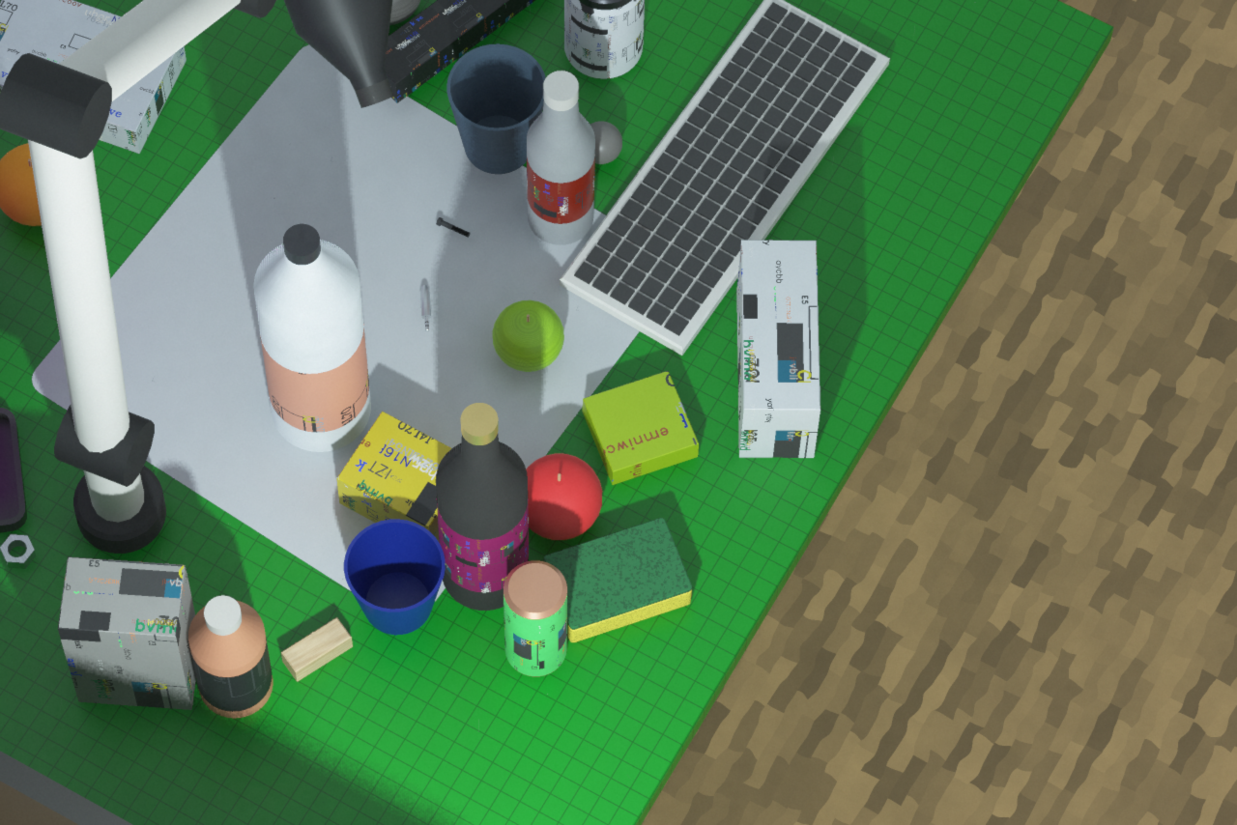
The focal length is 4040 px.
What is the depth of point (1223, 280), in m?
4.511
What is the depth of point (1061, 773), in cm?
425.2
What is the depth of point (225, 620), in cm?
330.2
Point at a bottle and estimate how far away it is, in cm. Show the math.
Position in the image: (230, 657)
Endpoints: (193, 664), (267, 649)
Apparent span = sqrt((267 - 193)^2 + (664 - 649)^2) = 76 px
Physical span ≈ 6.2 cm
Depth = focal length * physical span / apparent span = 4040 * 6.2 / 76 = 329.6 cm
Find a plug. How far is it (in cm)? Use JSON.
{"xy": [425, 305], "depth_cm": 359.5}
